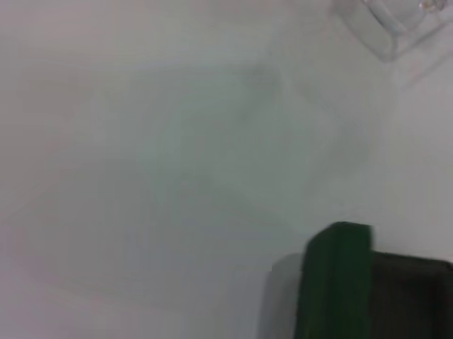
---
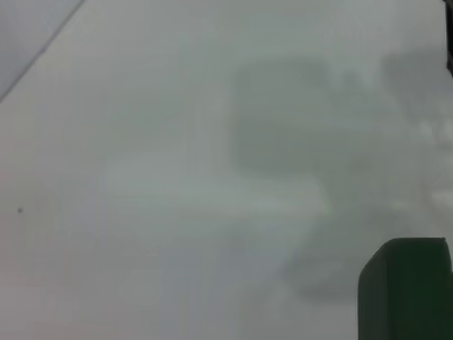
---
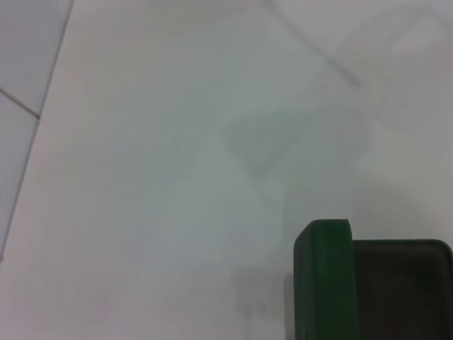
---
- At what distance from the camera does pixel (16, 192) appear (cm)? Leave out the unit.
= 42.1
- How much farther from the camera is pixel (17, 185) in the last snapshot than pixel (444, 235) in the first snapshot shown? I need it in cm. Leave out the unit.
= 16.8
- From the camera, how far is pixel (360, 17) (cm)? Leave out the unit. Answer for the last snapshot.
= 35.8
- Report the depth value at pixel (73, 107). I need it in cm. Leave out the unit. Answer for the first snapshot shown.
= 31.3
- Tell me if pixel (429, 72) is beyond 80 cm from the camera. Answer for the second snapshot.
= No
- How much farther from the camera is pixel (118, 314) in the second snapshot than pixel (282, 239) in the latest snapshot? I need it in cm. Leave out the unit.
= 7.9
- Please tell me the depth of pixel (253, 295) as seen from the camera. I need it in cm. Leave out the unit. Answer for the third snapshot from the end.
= 25.5
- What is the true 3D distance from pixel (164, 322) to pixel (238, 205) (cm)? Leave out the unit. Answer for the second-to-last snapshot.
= 8.3
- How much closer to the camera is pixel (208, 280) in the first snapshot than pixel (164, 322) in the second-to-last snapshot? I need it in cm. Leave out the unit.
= 11.4
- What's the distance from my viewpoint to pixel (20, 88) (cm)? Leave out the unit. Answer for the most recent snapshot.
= 43.7
